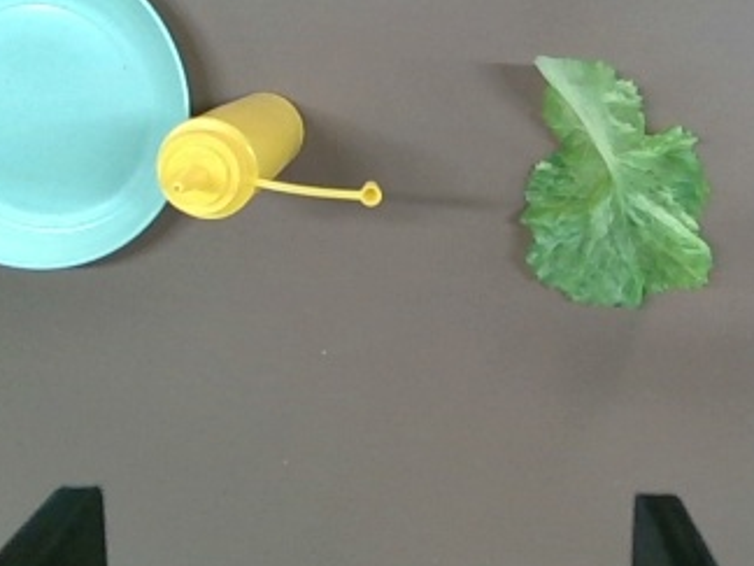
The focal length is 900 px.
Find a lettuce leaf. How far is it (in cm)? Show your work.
Pixel: (617, 194)
Edge pixels: (611, 307), (627, 79)
Apparent span = √((627 - 611)² + (307 - 79)²) = 229 px
True span ≈ 14.1 cm
Depth = focal length · true span / apparent span = 900 · 14.1 / 229 = 55.4 cm
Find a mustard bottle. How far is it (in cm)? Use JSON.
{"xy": [229, 159], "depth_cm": 41.0}
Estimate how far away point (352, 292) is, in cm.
57.4
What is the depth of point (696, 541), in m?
0.130
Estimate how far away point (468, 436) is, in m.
0.591
